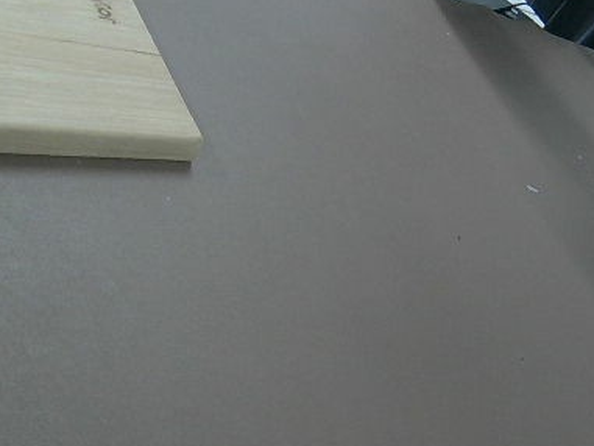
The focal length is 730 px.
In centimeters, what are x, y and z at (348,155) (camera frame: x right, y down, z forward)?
(3.4, -4.5, 48.3)

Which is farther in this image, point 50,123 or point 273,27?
point 273,27

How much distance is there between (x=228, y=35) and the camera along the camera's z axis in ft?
1.658

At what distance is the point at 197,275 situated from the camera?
0.345 m

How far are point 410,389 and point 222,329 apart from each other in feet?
0.345

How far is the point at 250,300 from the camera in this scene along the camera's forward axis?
35.1cm

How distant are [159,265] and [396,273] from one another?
149 millimetres

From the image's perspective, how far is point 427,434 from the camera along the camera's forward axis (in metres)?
0.349

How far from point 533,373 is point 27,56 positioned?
325mm

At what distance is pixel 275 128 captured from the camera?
460mm

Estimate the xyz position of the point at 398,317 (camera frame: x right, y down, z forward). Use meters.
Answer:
(0.056, 0.052, 0.398)

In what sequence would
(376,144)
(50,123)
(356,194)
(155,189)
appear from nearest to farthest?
(50,123)
(155,189)
(356,194)
(376,144)

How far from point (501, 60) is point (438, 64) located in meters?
0.133

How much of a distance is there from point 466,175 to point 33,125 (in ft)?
1.080

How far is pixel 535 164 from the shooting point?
2.075ft

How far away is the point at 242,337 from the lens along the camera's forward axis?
332 mm

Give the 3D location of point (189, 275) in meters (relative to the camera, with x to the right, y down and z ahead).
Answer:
(-0.050, 0.025, 0.342)

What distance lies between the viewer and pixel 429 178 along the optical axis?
0.518 metres

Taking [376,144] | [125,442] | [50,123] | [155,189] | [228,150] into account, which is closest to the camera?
[125,442]

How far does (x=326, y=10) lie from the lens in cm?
61.3

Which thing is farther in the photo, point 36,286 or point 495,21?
point 495,21

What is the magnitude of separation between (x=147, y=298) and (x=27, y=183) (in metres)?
0.073

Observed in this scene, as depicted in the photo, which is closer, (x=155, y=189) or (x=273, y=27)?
(x=155, y=189)
